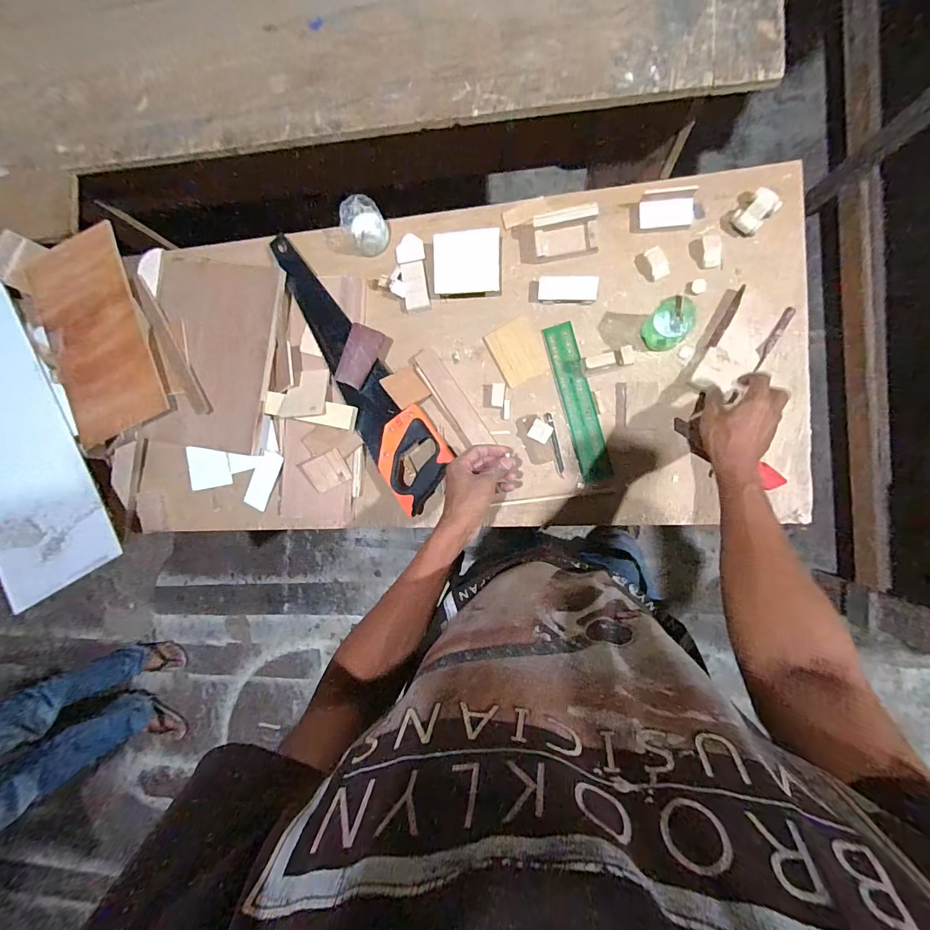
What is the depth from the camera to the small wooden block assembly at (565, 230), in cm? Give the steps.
Edges: (533, 230), (596, 230)
Physical span across the view ≈ 9.6 cm
Span in pixels = 596 − 533 = 63 px
Focal length ≈ 400 px
Depth = focal length × physical span / span in pixels = 400 × 9.6 / 63 = 61.0 cm
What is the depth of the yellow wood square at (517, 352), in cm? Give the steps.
Edges: (504, 324), (531, 379)
Physical span across the view ≈ 10.1 cm
Span in pixels = √((531 − 504)² + (379 − 324)²) = 61 px
Depth = focal length × physical span / span in pixels = 400 × 10.1 / 61 = 66.2 cm
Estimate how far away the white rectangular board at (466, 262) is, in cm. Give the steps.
Edges: (466, 230), (466, 295)
Physical span across the view ≈ 10.5 cm
Span in pixels = 295 − 230 = 65 px
Depth = focal length × physical span / span in pixels = 400 × 10.5 / 65 = 64.6 cm
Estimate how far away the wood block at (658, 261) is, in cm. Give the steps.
Edges: (652, 247), (663, 277)
Physical span across the view ≈ 5.0 cm
Span in pixels = √((663 − 652)² + (277 − 247)²) = 32 px
Depth = focal length × physical span / span in pixels = 400 × 5.0 / 32 = 62.5 cm
